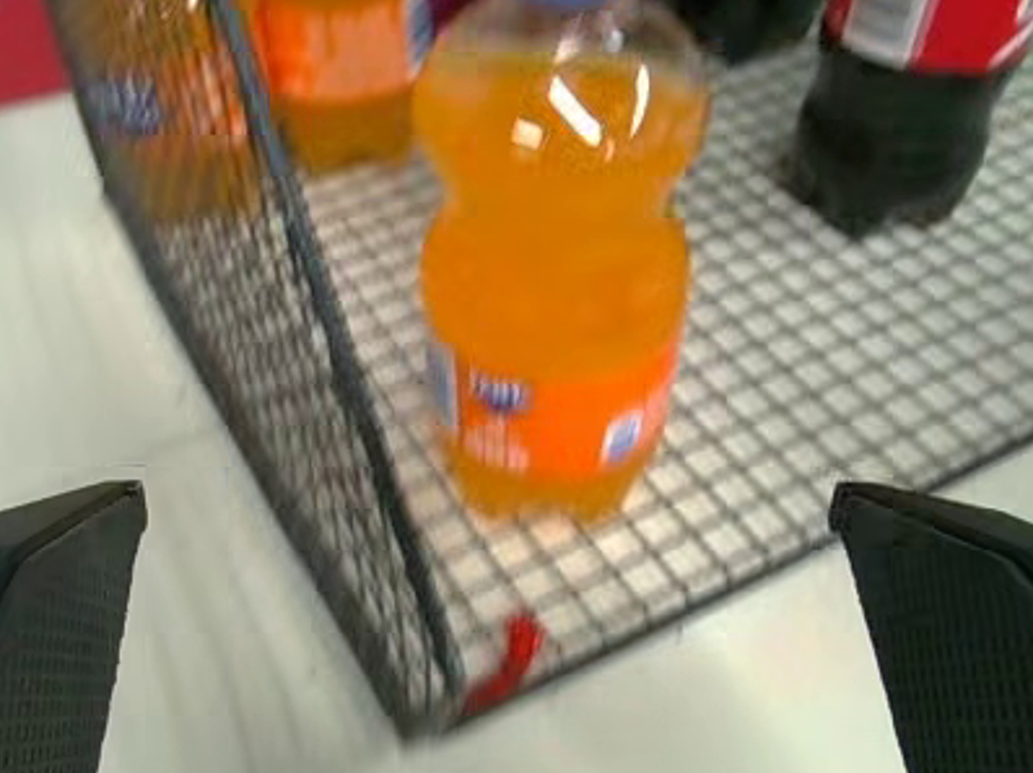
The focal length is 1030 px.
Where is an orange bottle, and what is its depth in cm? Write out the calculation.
Pixel: (559, 102)
Endpoints: (442, 180), (676, 180)
Size in the image = 676 − 442 = 234 px
Real size ≈ 4.7 cm
Distance = focal length × real size ÷ size in the image = 1030 × 4.7 ÷ 234 = 20.7 cm
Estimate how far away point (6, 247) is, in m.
0.38
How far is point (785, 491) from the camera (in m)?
0.28
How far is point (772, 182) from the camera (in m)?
0.38
